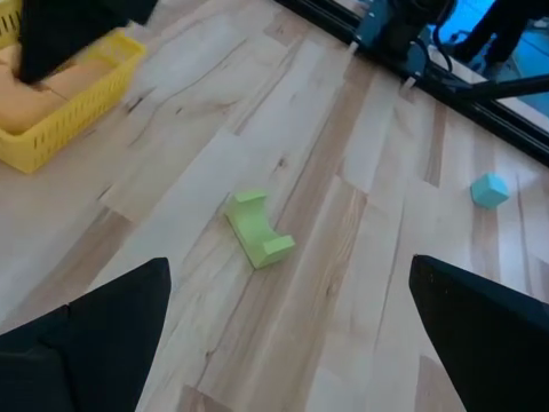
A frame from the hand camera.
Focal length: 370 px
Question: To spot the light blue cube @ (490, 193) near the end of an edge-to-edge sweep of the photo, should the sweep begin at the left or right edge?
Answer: Left.

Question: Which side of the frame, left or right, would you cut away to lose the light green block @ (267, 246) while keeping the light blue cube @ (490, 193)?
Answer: Left.

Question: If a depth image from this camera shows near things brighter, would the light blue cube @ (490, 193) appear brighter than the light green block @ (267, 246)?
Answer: No.

